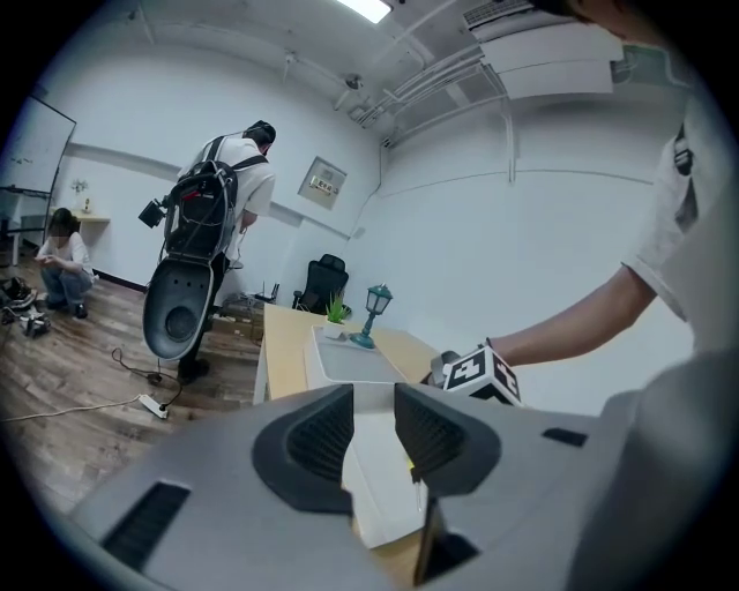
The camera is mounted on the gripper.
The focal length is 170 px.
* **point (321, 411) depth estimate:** 7.6 centimeters
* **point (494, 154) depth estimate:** 100.0 centimeters
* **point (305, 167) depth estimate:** 172.5 centimeters
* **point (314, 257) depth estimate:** 213.2 centimeters
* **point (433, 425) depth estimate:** 6.9 centimeters
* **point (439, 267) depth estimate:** 126.5 centimeters
